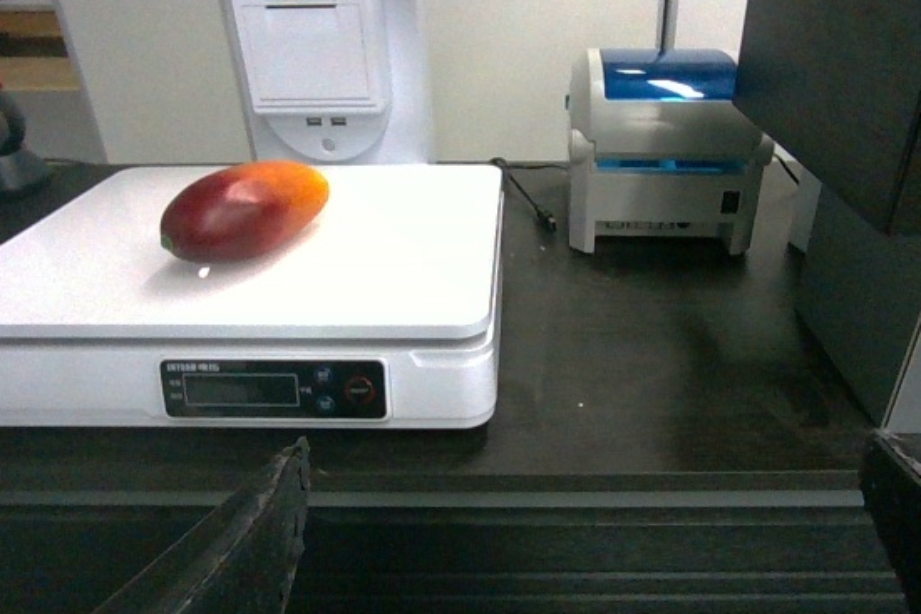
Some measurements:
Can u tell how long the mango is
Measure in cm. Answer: approximately 10.9 centimetres
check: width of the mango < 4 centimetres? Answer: no
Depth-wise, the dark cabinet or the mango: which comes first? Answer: the dark cabinet
